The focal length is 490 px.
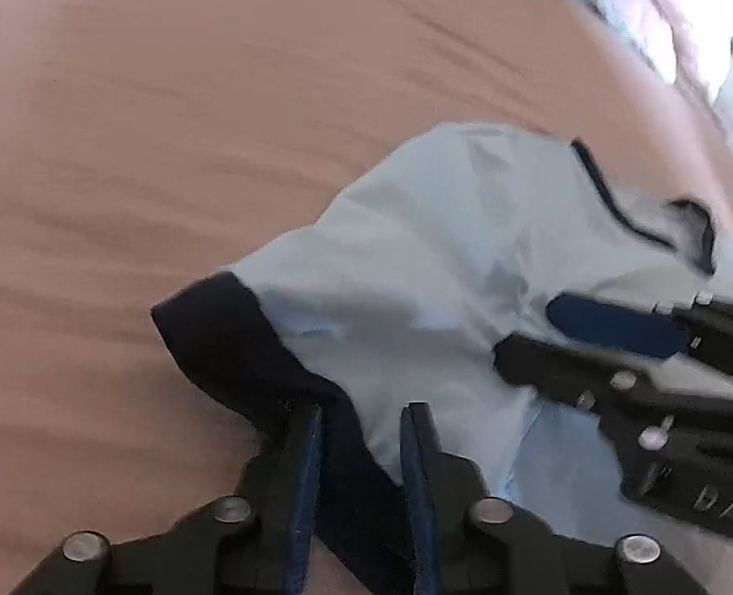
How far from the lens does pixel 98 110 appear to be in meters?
0.141

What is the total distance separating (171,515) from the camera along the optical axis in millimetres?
108

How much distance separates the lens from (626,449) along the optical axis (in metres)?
0.119

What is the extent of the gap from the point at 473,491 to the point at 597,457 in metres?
0.117

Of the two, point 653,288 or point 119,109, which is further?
point 653,288

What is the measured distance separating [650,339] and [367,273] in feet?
0.314

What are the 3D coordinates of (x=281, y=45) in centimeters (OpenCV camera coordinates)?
(-3.8, -11.2, 19.6)

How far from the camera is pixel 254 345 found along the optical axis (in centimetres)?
12.5

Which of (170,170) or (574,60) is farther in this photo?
(574,60)

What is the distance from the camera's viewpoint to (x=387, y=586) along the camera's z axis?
120 mm

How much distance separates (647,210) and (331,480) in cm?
28.5

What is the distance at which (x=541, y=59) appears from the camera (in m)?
0.327

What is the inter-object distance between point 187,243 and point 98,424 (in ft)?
0.194

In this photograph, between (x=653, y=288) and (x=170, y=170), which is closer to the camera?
(x=170, y=170)

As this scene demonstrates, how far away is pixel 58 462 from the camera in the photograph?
0.324 ft

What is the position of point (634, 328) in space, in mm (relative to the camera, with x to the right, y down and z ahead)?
(90, 11, 147)

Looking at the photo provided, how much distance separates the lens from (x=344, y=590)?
0.121m

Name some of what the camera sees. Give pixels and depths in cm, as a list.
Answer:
- navy sleeve cuff [223,333]: 12.1 cm
- pink bed sheet [7,141]: 12.1 cm
- light blue shirt [447,253]: 16.9 cm
